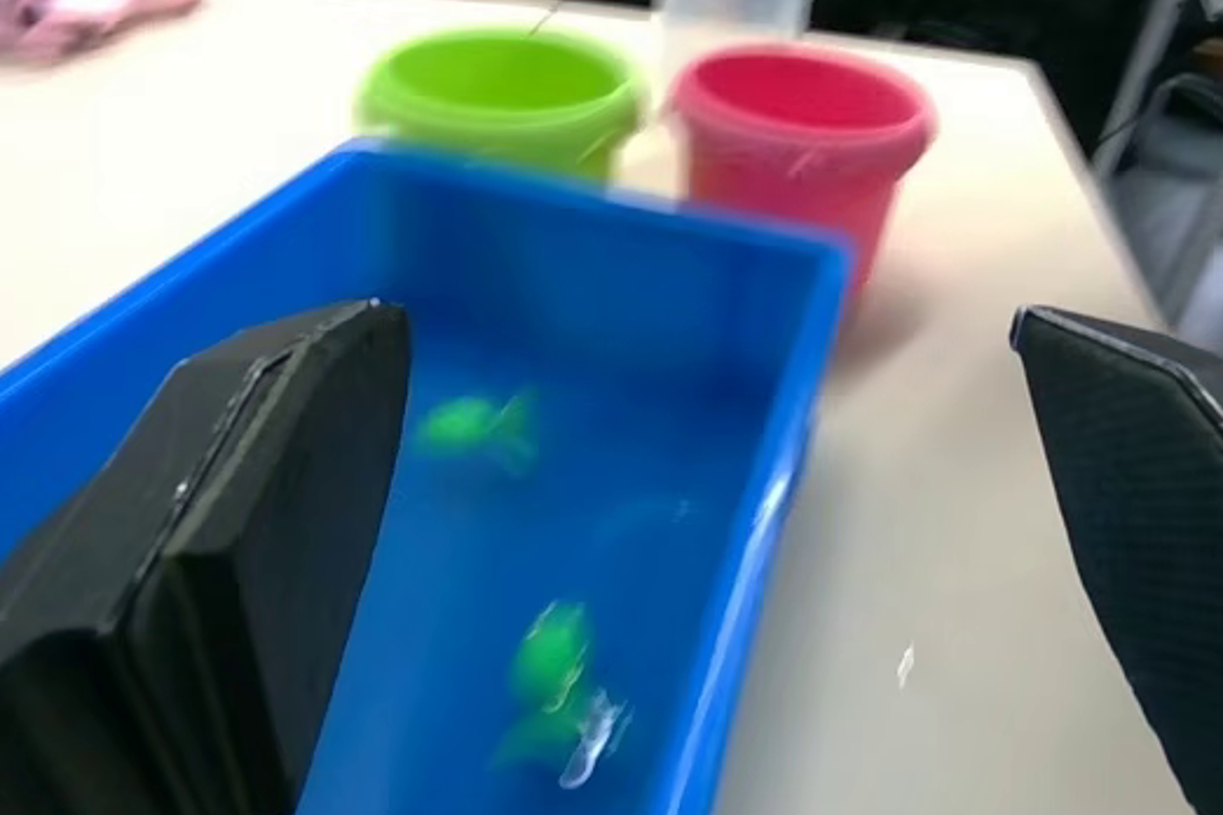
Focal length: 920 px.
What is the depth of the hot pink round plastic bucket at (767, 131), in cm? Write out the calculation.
Actual size ≈ 10.2 cm
Opposite edges: (672, 87), (893, 190)
Size in the image = √((893 − 672)² + (190 − 87)²) = 244 px
Distance = focal length × actual size / size in the image = 920 × 10.2 / 244 = 38.5 cm
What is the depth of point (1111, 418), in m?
0.082
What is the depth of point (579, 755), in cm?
22.0
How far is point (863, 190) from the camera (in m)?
0.376
